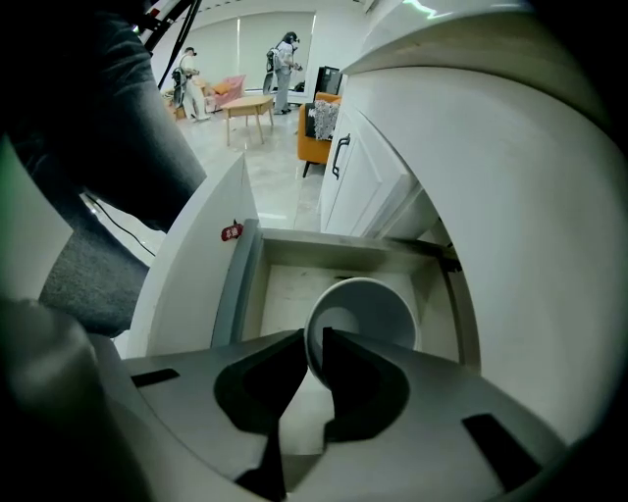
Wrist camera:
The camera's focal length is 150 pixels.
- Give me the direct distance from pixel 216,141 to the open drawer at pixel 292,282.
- Estimated: 88.6 inches.
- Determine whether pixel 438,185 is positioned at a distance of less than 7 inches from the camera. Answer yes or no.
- yes
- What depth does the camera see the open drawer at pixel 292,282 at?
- The depth is 7.3 inches.
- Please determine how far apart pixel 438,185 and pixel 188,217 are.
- roughly 6.0 inches
